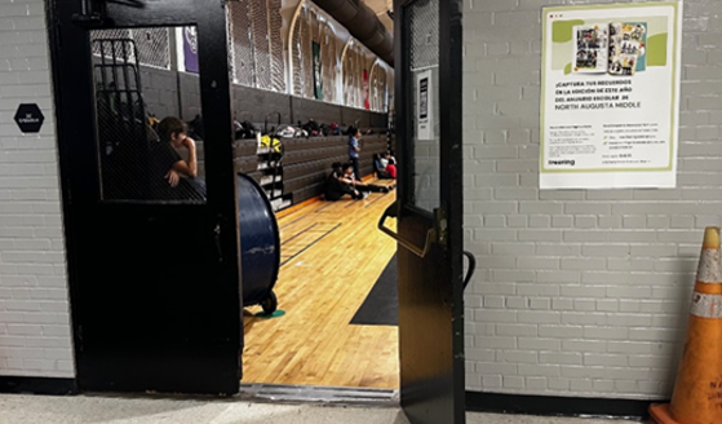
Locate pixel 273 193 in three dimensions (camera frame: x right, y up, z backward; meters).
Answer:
(-1.38, 0.29, -9.75)

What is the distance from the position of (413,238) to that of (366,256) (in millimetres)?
4329

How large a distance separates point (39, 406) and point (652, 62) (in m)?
3.54

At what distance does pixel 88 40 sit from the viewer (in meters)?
3.18

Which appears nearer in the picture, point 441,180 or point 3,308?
point 441,180

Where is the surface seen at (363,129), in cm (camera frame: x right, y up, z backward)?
(7, 241, -1830)

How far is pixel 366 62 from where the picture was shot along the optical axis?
19.3 meters

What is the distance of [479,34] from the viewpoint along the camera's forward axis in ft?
9.63

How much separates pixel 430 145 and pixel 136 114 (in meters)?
1.65

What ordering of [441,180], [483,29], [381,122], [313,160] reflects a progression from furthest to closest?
[381,122], [313,160], [483,29], [441,180]

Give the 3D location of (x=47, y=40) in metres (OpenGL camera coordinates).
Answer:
(-1.63, 0.89, -3.19)

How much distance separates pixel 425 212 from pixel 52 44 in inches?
85.0

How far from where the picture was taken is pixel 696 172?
290 cm

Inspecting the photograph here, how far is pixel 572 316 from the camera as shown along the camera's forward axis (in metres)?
3.07

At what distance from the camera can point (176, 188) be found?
326 cm

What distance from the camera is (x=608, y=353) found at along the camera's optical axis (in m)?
3.07

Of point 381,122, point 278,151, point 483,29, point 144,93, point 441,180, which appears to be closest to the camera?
point 441,180

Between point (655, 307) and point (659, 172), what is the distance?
0.65 meters

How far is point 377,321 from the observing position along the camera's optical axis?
4.72 metres

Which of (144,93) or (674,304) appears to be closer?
(674,304)

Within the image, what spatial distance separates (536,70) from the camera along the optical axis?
2.92 meters

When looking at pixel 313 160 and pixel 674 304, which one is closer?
pixel 674 304

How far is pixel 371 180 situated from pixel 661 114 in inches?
540
